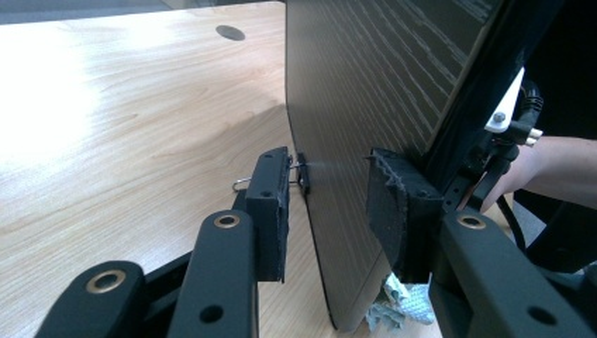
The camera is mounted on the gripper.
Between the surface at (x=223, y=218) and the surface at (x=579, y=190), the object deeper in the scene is the surface at (x=579, y=190).
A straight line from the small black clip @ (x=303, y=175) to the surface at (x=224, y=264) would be 9.6 in long.
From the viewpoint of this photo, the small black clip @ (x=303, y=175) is 11.9 in away.
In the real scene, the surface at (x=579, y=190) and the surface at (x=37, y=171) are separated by 18.7 in, point to point.
